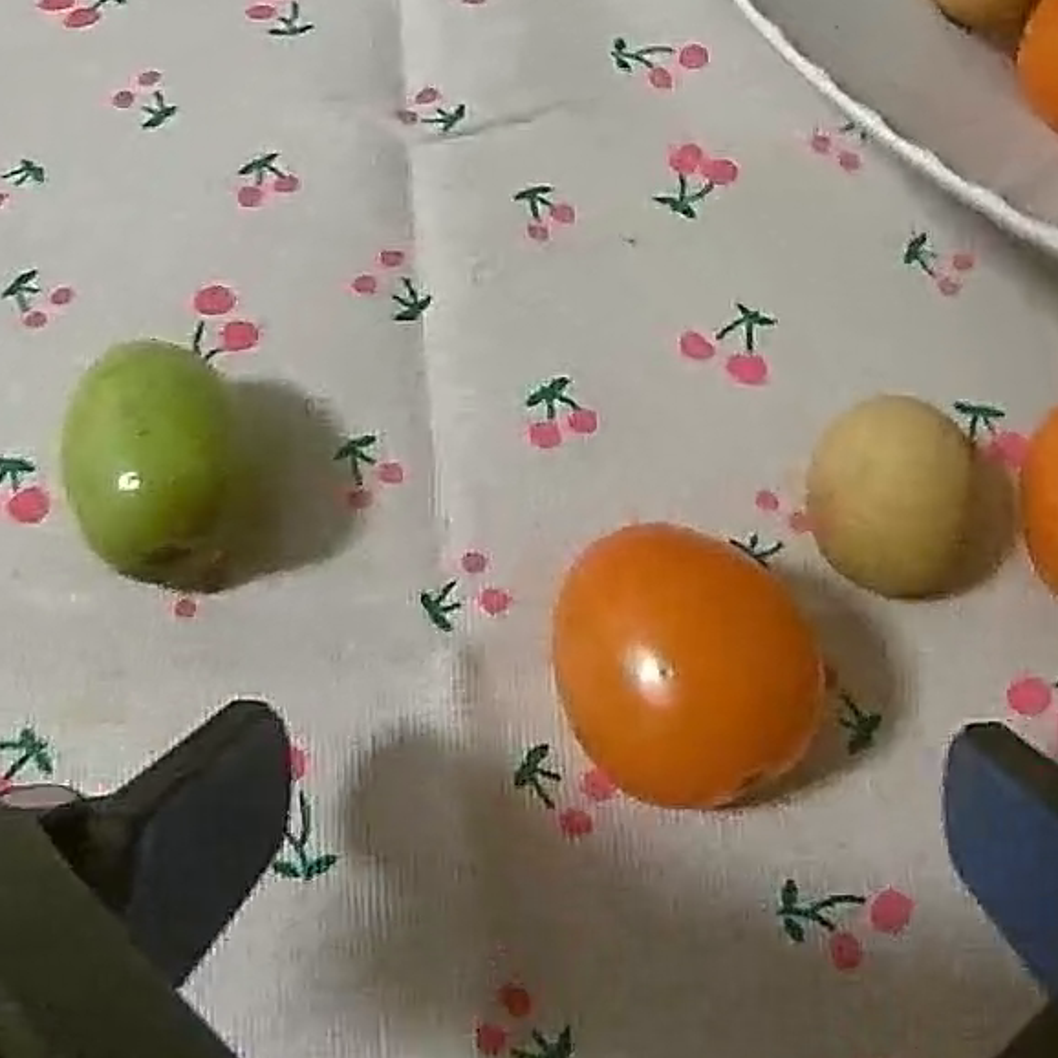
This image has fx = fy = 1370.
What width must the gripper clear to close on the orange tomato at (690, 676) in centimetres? 3.1 cm
